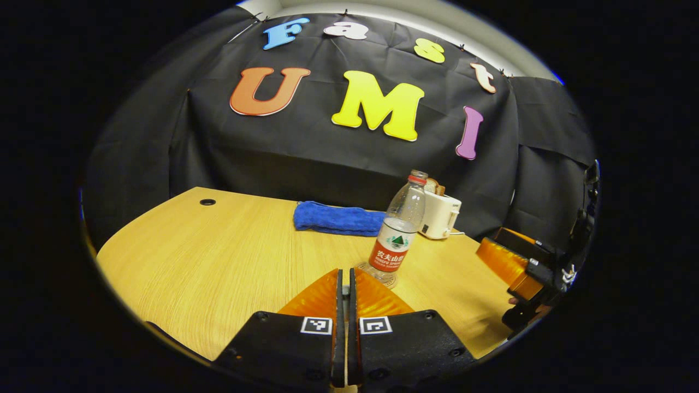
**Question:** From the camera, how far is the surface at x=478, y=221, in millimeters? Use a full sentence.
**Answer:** From the lens, the surface at x=478, y=221 is about 751 millimeters away.

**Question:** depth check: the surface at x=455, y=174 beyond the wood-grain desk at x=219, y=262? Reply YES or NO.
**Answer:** YES

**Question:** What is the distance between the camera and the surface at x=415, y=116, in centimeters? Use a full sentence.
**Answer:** The surface at x=415, y=116 lies at roughly 58.8 centimeters from the camera.

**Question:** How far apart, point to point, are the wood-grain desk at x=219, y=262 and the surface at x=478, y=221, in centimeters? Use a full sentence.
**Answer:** Taking depth into account, the wood-grain desk at x=219, y=262 and the surface at x=478, y=221 are 107.7 centimeters apart.

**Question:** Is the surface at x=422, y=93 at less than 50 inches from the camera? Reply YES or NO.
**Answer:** YES

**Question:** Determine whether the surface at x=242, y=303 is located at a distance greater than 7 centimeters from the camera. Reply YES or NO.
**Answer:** YES

